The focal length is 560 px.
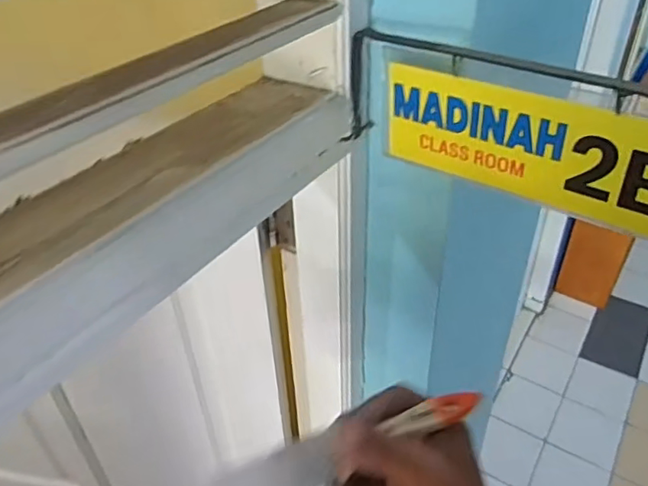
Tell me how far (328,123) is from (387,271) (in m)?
0.254

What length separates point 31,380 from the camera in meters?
0.350

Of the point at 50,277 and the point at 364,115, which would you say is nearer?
the point at 50,277

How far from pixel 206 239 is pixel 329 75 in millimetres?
213

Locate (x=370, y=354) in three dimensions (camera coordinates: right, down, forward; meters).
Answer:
(0.071, 0.167, 0.838)

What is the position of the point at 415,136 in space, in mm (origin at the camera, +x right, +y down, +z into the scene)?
(91, -106, 552)

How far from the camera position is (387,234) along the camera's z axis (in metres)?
0.689

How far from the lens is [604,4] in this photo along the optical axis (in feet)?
7.719

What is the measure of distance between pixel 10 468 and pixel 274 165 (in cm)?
125.4

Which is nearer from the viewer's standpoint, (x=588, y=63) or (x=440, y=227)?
(x=440, y=227)

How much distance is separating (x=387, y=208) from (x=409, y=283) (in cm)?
11.5

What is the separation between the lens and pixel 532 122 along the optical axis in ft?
1.517

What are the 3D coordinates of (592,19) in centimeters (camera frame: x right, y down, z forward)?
(118.0, -98.2, 239.3)

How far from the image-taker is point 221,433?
3.367ft

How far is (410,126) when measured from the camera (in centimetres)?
54.9

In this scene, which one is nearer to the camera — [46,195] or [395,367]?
[46,195]

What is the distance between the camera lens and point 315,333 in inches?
31.67

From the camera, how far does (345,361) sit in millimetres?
815

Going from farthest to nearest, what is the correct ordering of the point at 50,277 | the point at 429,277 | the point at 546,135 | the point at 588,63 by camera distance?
the point at 588,63
the point at 429,277
the point at 546,135
the point at 50,277

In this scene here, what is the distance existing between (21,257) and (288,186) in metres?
0.235

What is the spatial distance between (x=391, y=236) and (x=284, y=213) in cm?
14.3

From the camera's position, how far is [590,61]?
2476 millimetres

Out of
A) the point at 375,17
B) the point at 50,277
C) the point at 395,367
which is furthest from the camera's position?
the point at 395,367
